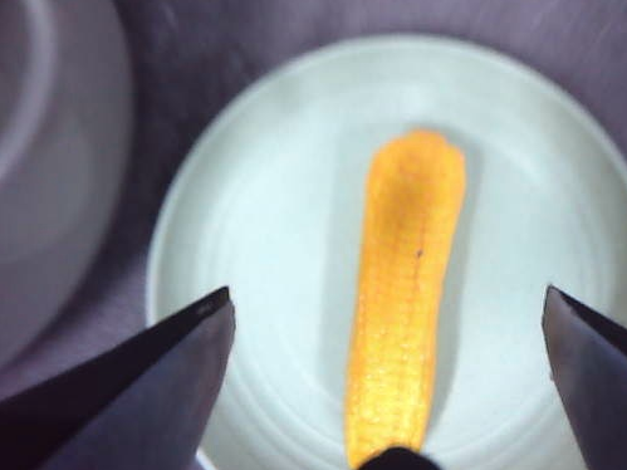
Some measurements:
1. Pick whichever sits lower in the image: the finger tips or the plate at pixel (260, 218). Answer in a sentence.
In the image, the finger tips appear lower than the plate at pixel (260, 218).
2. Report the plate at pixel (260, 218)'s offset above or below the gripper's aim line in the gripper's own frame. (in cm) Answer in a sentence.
It's 3.0 cm down in the gripper's frame.
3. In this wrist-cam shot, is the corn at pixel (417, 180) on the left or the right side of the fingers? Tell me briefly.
Right, that's it.
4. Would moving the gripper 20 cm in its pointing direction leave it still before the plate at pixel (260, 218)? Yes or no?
no
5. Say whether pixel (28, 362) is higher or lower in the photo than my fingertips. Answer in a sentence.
Pixel (28, 362) is lower in the photo.
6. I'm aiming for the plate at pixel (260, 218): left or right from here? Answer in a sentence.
The answer is left.
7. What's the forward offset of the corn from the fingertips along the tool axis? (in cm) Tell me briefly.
Around 8.7 cm to go.
